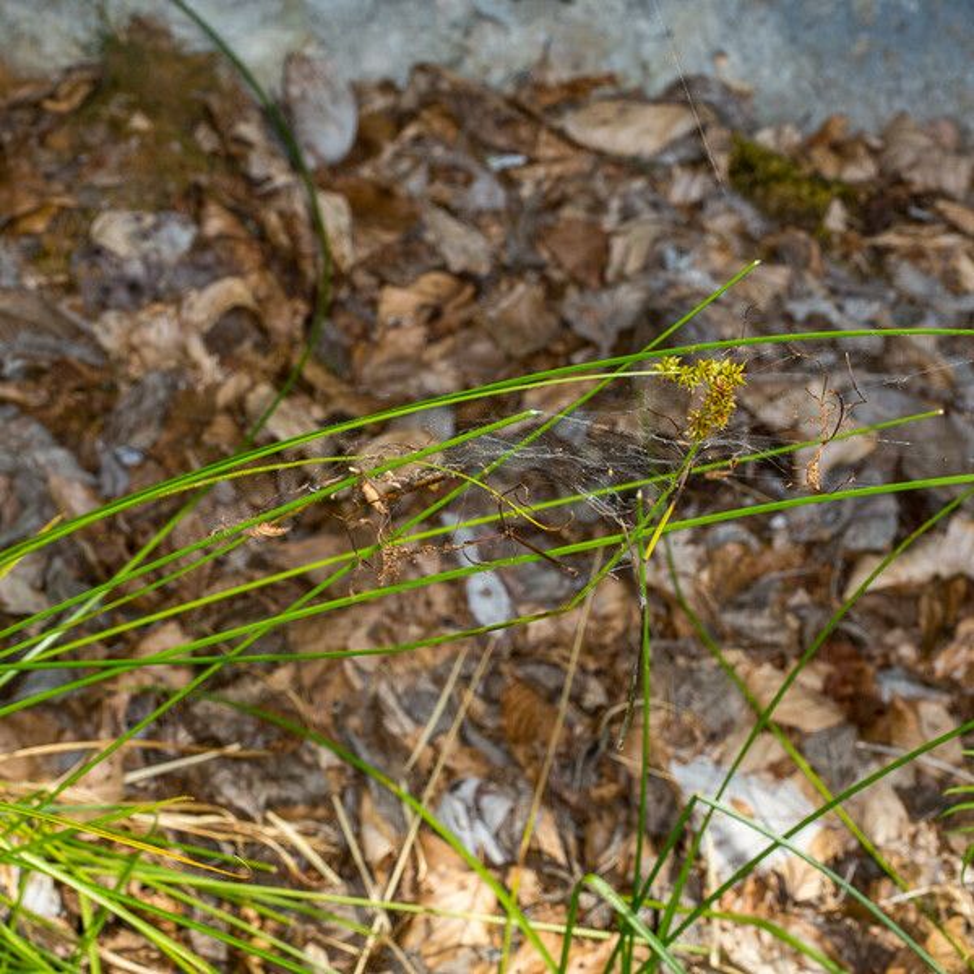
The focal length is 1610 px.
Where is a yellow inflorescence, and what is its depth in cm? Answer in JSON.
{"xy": [708, 390], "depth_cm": 42.3}
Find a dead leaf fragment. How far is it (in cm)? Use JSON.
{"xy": [629, 127], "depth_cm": 67.3}
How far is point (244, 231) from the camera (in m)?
0.629
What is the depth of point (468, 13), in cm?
66.9
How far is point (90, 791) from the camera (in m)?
0.508
